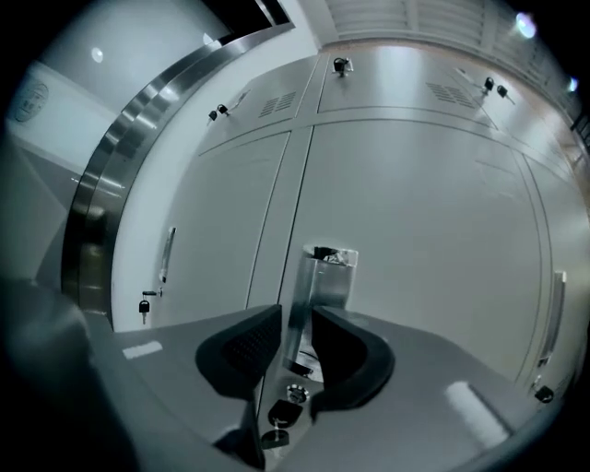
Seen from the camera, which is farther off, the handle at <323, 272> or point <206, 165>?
point <206, 165>
